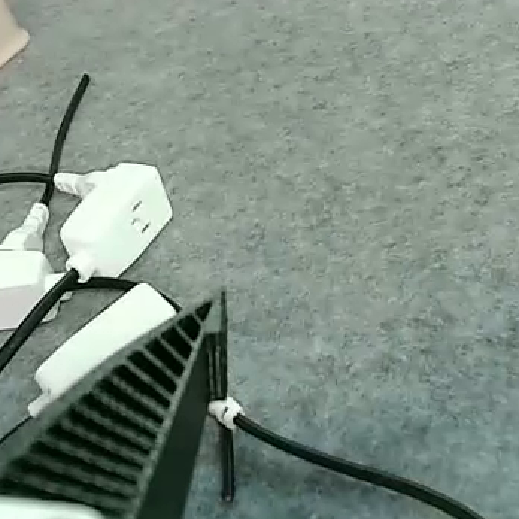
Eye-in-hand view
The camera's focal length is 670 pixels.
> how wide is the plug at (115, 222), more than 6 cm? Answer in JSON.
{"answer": false}
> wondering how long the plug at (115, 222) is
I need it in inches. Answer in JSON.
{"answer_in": 2.1}
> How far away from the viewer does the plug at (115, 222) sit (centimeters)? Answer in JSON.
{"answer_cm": 26.8}
